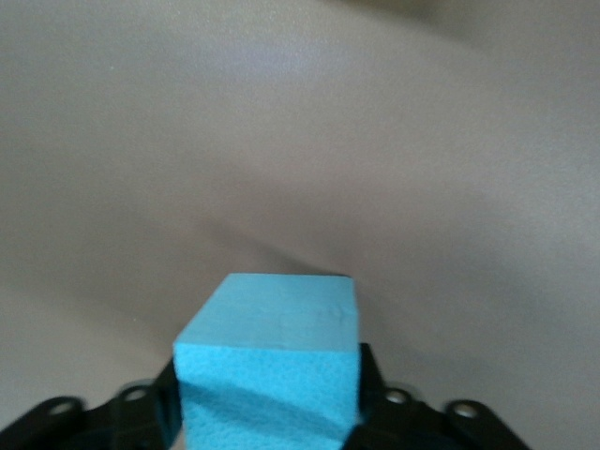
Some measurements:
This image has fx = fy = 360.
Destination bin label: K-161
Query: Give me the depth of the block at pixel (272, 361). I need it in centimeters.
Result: About 11 centimeters.
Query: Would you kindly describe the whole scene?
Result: A black gripper reaches in from the bottom of the view, with a light blue block between its jaws. Behind it is a plain greyish surface with soft shadows, and no other loose objects are plain to see.
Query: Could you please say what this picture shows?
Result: A light blue block is held between the black jaws of a gripper, in front of a plain grey surface.
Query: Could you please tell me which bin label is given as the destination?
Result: The destination bin label is K-161.
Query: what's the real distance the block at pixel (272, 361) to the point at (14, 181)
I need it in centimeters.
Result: About 15 centimeters.
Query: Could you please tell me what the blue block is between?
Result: The black gripper jaws.
